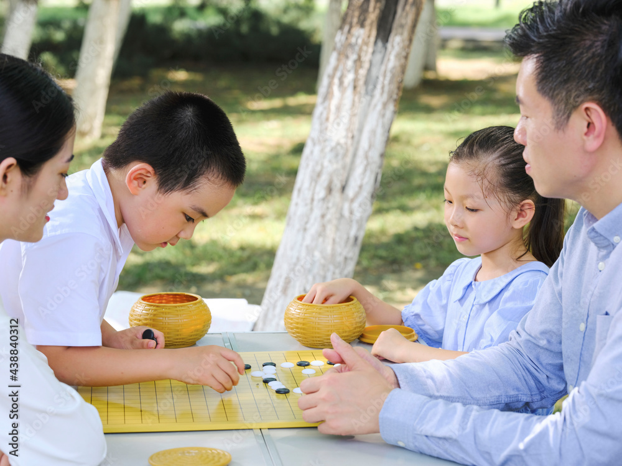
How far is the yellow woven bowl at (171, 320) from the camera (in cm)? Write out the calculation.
Edges: (128, 320), (211, 320)
True size ≈ 26.1 cm
Apparent size = 211 - 128 = 83 px
Focal length ≈ 660 px
Depth = focal length * true size / apparent size = 660 * 26.1 / 83 = 207.5 cm
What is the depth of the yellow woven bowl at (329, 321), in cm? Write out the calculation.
Edges: (283, 320), (365, 323)
True size ≈ 26.2 cm
Apparent size = sqrt((365 - 283)^2 + (323 - 320)^2) = 82 px
Depth = focal length * true size / apparent size = 660 * 26.2 / 82 = 210.9 cm
